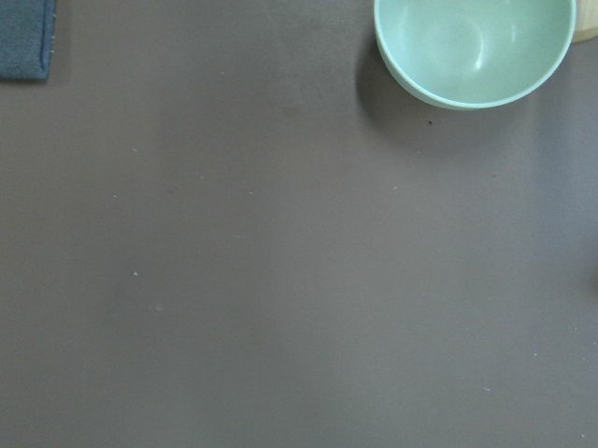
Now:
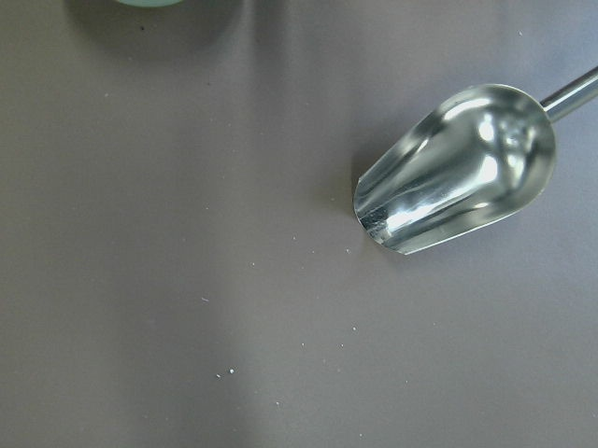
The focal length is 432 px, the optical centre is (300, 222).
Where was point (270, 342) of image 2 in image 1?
[551, 432]
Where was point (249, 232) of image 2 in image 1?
[531, 322]
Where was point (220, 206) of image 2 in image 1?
[503, 296]
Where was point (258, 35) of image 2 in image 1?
[541, 128]
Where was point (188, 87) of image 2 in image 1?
[473, 179]
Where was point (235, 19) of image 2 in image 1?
[520, 113]
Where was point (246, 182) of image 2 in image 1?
[529, 272]
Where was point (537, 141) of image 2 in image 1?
out of view
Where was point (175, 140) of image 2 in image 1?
[460, 231]
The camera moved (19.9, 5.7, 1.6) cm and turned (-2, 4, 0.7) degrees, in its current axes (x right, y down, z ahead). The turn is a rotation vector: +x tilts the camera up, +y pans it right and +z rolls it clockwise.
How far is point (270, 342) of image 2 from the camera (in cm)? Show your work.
In image 1: (551, 432)
Lens distortion: small
Without the rotation = (551, 432) rotated by (2, -4, -0.7) degrees = (511, 404)
Shift in x = 511 - 270 = 241 px
Pixels from centre = 511 - 300 = 211 px
Depth = (focal length × move right - pixels from centre × move ahead) / shift = (432 × 19.9 - 211 × 1.6) / 241 = (8596.8 - 337.6) / 241 = 8259.2 / 241 = 34.3 cm
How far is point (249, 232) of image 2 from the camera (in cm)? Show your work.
In image 1: (531, 322)
Lens distortion: small
Without the rotation = (531, 322) rotated by (2, -4, -0.7) degrees = (493, 301)
Shift in x = 493 - 249 = 244 px
Pixels from centre = 493 - 300 = 193 px
Depth = (focal length × move right - pixels from centre × move ahead) / shift = (432 × 19.9 - 193 × 1.6) / 244 = (8596.8 - 308.8) / 244 = 8288 / 244 = 34.0 cm
